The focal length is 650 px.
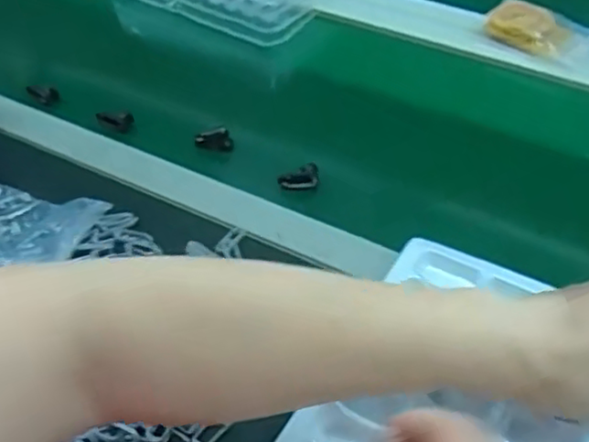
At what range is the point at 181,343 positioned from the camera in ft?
1.023

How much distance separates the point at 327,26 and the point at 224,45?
0.124 meters

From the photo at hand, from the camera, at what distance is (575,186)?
0.827m

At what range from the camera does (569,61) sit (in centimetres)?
70.4

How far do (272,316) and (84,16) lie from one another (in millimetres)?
860

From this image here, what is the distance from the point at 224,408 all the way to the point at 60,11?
91.3 cm

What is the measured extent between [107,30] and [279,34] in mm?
403

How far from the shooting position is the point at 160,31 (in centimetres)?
85.7

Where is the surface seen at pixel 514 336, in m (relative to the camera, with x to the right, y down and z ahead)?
(0.117, 0.063, 0.345)

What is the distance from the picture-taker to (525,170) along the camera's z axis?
84.5 centimetres

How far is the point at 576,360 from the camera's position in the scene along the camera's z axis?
0.344 meters

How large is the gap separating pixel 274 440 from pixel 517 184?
0.591 m

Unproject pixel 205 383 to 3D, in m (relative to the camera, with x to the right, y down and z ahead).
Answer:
(-0.046, 0.084, 0.324)

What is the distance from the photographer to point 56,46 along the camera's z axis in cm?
114.3

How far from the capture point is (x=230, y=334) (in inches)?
12.52

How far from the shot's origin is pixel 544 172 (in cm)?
83.5

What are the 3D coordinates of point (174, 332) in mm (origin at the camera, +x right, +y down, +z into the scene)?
(-58, 55, 309)
